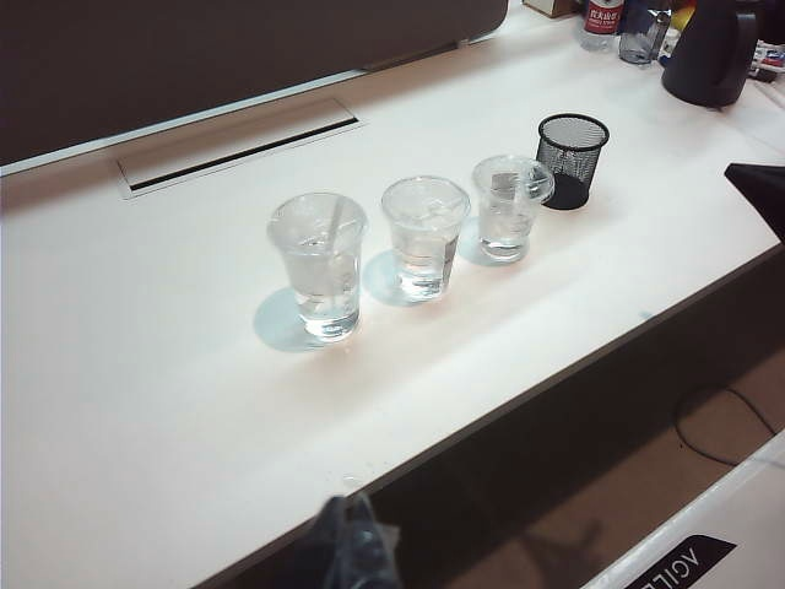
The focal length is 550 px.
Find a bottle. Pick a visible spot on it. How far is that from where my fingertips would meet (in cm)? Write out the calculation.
Where the fingertips would meet: pixel (348, 519), depth ≈ 9.5 cm
Bottle: pixel (604, 33), depth ≈ 110.2 cm
Forward = object depth − fingertip depth = 110.2 − 9.5 = 100.7 cm
Right of the fingertips ≈ 40.5 cm
Down from the fingertips ≈ -55.4 cm
Distance = √(forward² + right² + down²) = √(100.7² + 40.5² + (-55.4)²) = 121.9 cm
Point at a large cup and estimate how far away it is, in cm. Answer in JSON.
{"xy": [317, 227], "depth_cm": 54.0}
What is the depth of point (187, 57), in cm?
85.5
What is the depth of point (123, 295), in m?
0.672
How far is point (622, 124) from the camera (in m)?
0.943
